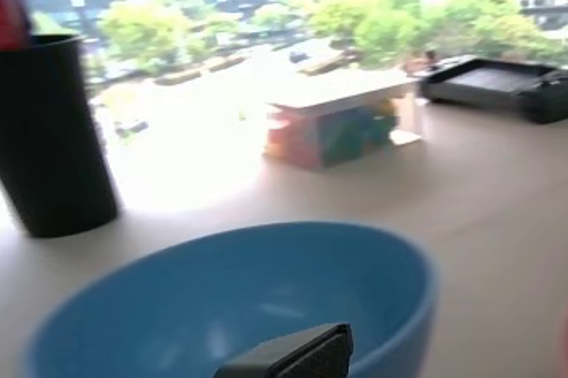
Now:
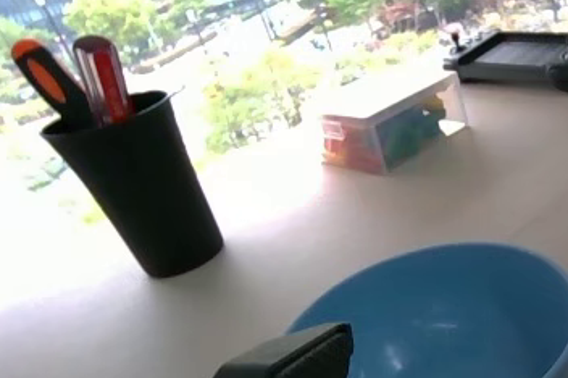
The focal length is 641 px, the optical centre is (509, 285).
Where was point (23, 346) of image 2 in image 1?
out of view
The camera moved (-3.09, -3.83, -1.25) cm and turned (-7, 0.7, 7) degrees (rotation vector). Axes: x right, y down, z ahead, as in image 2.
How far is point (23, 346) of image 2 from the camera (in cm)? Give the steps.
In image 1: out of view, so can't triangulate
Depth by eye ≈ 40.6 cm
